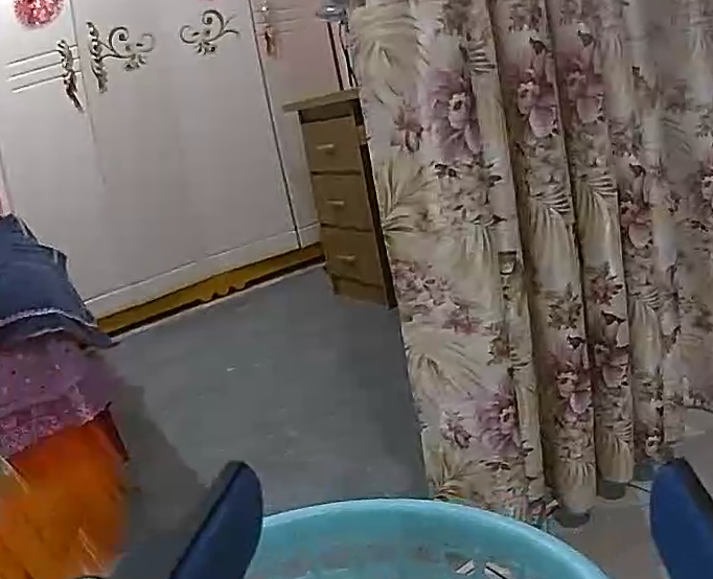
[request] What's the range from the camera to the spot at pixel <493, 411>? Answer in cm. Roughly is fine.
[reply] 79 centimeters
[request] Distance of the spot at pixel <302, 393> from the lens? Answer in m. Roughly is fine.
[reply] 1.69 meters
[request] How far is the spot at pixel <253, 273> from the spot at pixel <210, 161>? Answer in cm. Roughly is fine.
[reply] 53 centimeters
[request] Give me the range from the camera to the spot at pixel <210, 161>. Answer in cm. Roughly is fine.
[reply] 268 centimeters
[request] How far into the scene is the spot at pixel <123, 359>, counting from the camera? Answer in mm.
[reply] 2229 millimeters
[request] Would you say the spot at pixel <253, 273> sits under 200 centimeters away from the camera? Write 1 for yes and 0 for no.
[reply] 0
